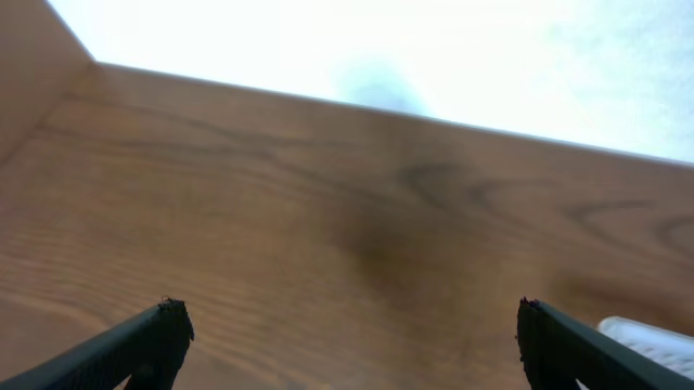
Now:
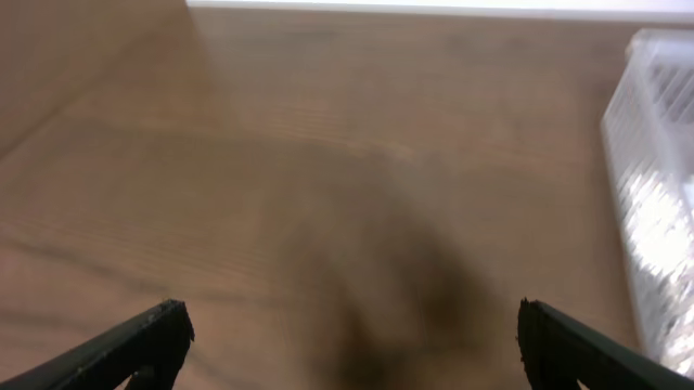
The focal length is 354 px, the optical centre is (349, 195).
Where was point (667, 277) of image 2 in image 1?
out of view
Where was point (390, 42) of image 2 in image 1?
[339, 178]
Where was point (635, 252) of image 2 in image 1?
out of view
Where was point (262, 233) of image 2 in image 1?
out of view
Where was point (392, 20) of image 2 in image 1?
[345, 132]
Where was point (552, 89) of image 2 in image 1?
[516, 291]
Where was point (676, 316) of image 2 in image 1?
out of view
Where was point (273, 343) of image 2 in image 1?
out of view
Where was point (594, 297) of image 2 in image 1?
out of view
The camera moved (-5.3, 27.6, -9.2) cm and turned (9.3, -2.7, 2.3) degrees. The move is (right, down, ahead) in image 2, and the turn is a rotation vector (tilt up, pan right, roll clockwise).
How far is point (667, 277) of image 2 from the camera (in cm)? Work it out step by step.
Same point in image 1: out of view, so can't triangulate
Estimated depth ≈ 22.6 cm
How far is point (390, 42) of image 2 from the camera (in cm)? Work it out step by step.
Same point in image 1: (339, 178)
Lens distortion: small
Corrected for the turn = (339, 178) rotated by (-9.3, 2.7, -2.3) degrees = (356, 236)
Disparity in y = 236 - 42 = 194 px
Pixels from centre = 236 - 195 = 41 px
Depth = (focal length * move down - pixels from centre * move ahead) / disparity = (354 * 27.6 - 41 * (-9.2)) / 194 = (9770.4 - (-377.2)) / 194 = 10147.6 / 194 = 52.3 cm
